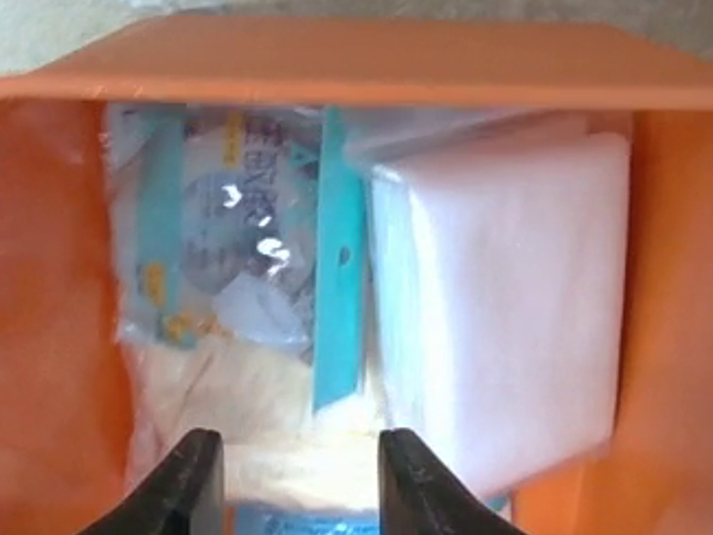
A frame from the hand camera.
the point at <345, 200> observed depth (inches): 9.2
the point at <132, 248> distance from viewpoint (inches): 9.8
closer: the point at <251, 33> or the point at <218, 9>: point at <251, 33>
true distance the point at <211, 112> to the point at <648, 468> (inches): 5.9
